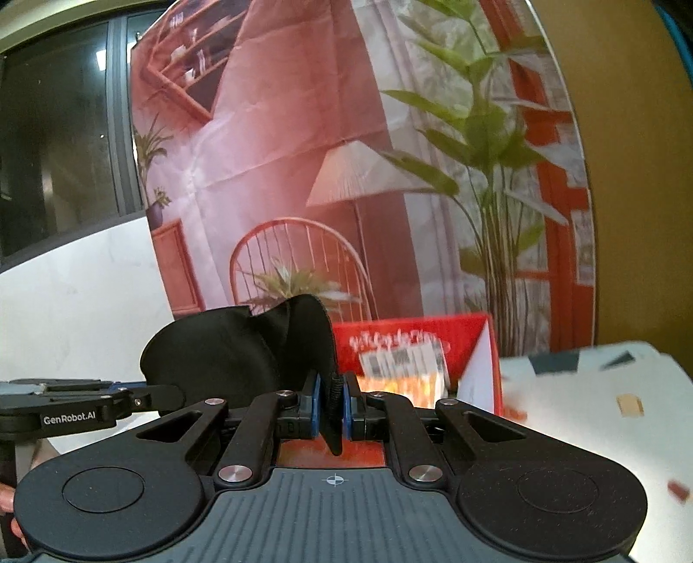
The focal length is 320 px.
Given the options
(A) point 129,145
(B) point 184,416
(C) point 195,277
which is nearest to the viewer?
(B) point 184,416

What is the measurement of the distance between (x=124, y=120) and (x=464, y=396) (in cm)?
173.2

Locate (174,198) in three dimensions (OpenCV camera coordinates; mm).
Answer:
(-505, -331, 907)

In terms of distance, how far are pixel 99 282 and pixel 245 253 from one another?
74.4 cm

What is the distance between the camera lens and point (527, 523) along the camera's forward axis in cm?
3.8

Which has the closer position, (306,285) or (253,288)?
(306,285)

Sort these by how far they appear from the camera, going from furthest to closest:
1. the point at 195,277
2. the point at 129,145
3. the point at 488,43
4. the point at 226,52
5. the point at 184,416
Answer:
the point at 129,145, the point at 195,277, the point at 226,52, the point at 488,43, the point at 184,416

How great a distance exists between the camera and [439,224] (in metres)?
0.63

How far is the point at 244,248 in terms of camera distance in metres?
0.85

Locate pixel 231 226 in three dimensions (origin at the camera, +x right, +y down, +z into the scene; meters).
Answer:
(-0.280, -0.210, 0.846)

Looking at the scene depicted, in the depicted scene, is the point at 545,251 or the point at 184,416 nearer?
the point at 184,416

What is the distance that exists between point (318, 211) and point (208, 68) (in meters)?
0.57

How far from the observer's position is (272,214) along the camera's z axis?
0.78 m

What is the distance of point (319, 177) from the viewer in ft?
2.29

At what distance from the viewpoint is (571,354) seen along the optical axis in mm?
475

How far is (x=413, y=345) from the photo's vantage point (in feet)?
1.53

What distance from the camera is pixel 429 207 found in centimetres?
62.5

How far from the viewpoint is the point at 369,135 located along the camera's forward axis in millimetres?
619

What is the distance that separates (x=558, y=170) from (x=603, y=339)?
0.37 m

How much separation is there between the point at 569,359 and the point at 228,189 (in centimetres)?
88.5

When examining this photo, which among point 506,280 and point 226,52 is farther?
point 226,52

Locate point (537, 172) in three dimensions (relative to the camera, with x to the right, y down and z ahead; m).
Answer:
(0.395, -0.253, 0.502)

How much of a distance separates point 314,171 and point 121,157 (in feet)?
3.75
